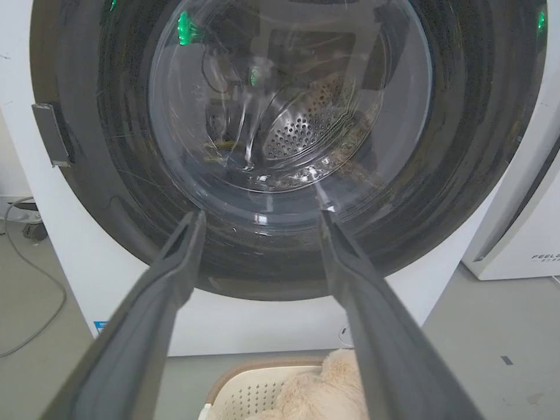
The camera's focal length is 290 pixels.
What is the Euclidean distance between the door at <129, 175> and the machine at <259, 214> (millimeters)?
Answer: 172 millimeters
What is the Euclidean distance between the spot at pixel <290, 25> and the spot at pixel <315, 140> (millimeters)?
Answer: 141 millimeters
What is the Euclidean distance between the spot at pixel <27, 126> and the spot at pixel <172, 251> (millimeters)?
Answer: 318 millimeters
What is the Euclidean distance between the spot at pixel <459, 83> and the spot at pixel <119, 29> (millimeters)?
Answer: 334 millimeters
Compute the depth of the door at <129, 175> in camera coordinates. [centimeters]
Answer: 30.9 centimeters
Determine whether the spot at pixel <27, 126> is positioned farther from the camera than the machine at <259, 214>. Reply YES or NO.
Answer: NO
